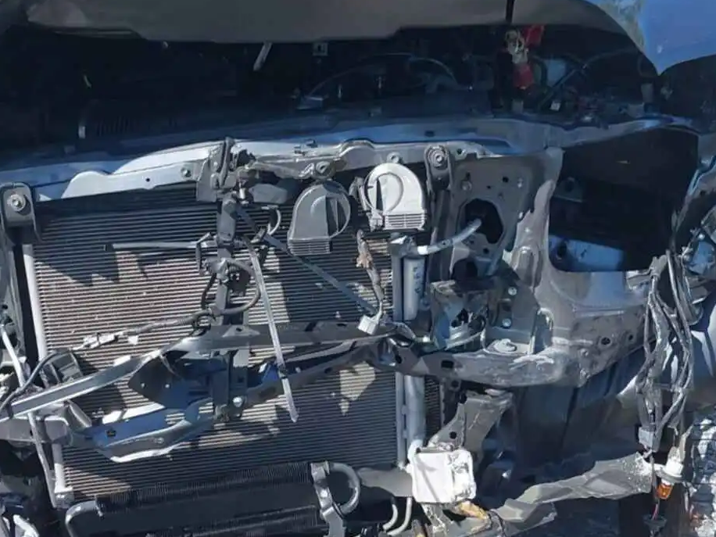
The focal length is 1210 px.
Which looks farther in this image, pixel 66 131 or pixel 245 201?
pixel 66 131

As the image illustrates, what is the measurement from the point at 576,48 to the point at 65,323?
4.70ft

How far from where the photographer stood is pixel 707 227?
103 inches

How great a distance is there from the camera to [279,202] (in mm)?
2382

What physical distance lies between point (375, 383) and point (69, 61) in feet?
3.71

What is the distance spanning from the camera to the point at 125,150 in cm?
252

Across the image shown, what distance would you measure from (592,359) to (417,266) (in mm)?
406

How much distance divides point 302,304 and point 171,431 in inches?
14.5

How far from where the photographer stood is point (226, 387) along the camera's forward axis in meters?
2.44

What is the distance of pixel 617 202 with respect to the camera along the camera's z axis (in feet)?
9.59

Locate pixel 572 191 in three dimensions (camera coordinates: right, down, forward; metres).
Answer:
(0.51, -0.18, 2.87)

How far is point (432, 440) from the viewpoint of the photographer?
8.63ft

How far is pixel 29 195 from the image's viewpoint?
238cm

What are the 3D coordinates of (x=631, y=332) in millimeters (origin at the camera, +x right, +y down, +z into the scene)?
(562, 131, 2503)

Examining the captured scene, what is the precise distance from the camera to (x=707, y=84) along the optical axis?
284 cm

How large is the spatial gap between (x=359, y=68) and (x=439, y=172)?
70 cm

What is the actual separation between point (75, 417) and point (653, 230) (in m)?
1.37

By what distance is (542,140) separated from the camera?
2.45 meters

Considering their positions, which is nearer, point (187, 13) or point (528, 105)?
point (187, 13)

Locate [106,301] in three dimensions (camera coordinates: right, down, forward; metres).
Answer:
(-0.52, 0.07, 2.50)
